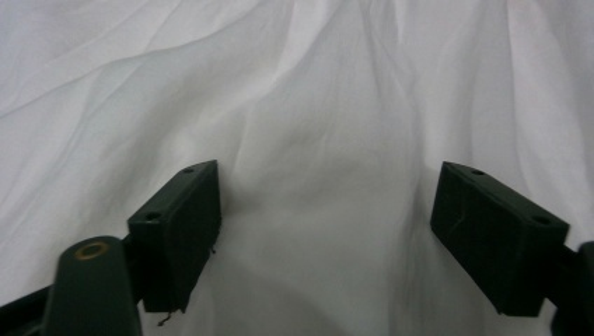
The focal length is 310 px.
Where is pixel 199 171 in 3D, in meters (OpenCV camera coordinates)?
(-0.030, 0.001, 0.095)

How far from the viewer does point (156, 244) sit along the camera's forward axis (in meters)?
0.067

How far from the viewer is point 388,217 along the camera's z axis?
0.363 ft

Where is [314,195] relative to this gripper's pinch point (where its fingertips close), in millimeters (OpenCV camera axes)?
(-2, 4, 7)

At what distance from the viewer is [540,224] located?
6.5 cm

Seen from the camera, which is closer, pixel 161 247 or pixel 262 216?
pixel 161 247

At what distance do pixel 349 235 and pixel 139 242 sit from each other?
6.7cm

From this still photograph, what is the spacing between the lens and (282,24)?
17.3 cm

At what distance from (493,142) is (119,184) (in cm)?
16.2

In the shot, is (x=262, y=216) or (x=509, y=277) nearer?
(x=509, y=277)

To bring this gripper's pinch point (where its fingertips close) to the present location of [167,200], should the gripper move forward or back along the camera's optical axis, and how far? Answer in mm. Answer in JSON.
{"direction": "back", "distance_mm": 37}

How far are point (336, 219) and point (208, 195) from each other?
0.047m

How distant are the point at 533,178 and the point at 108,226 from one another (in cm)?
17.1

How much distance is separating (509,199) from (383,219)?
44 mm

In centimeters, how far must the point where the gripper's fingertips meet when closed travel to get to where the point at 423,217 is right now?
4.1

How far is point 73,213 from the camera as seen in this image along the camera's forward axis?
0.378 ft

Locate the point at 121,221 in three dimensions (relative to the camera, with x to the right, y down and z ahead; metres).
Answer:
(-0.070, 0.022, 0.121)

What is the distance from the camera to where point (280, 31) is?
0.171 meters

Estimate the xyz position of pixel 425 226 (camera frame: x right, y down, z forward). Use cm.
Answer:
(4.8, 2.2, 11.2)

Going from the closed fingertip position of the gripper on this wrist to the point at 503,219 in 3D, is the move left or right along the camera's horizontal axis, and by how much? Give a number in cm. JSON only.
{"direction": "right", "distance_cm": 4.0}

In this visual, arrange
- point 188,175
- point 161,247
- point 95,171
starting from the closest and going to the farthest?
point 161,247 < point 188,175 < point 95,171

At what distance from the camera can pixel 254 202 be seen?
0.121m

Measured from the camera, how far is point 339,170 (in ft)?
0.406

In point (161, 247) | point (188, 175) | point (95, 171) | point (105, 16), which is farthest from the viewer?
point (105, 16)

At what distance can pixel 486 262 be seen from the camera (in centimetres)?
7.7

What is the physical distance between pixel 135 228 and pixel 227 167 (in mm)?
61
